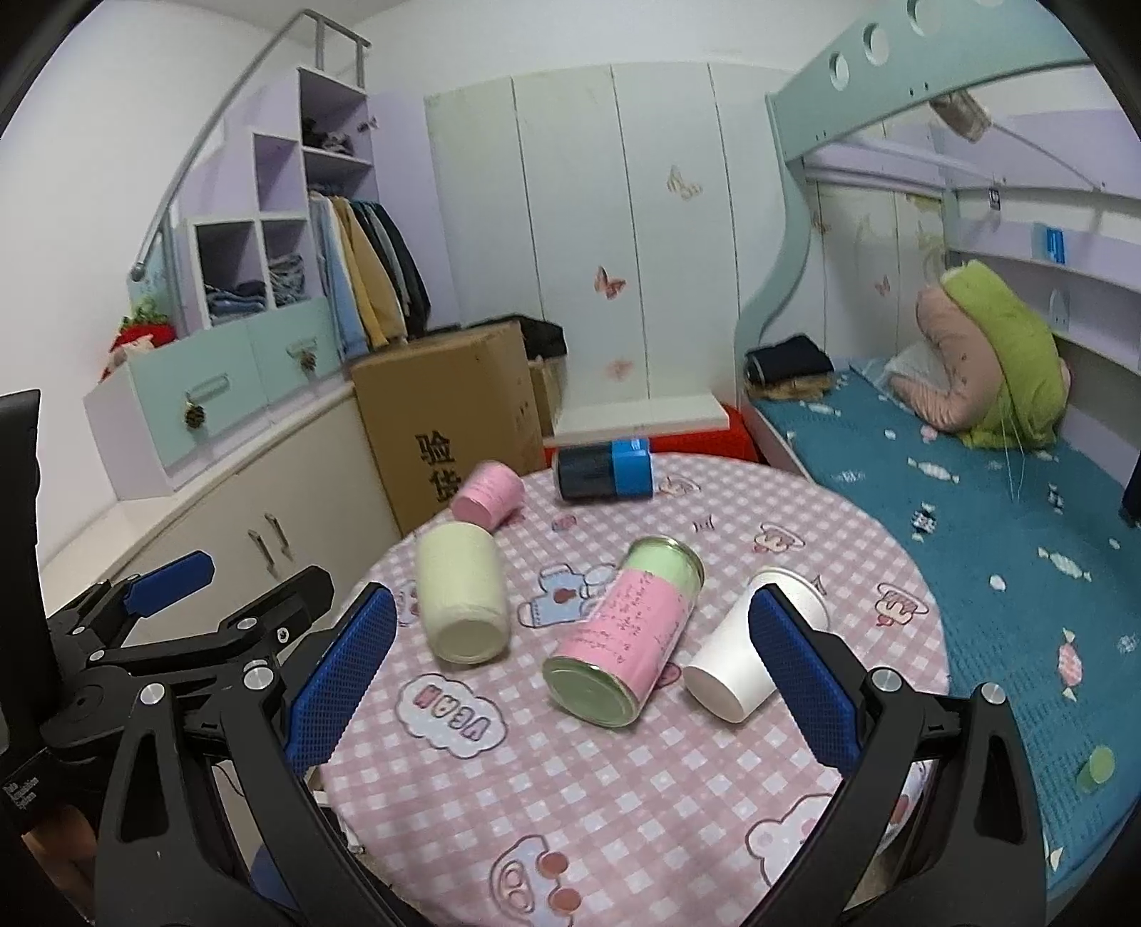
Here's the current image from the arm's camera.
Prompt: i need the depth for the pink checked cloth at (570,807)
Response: about 19.9cm

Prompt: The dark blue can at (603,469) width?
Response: about 6.9cm

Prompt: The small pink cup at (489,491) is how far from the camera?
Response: about 47.8cm

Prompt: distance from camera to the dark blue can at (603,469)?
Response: about 48.6cm

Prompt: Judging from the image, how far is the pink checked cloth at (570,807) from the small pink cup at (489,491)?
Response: about 33.8cm

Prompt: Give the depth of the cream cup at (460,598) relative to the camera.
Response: about 29.8cm

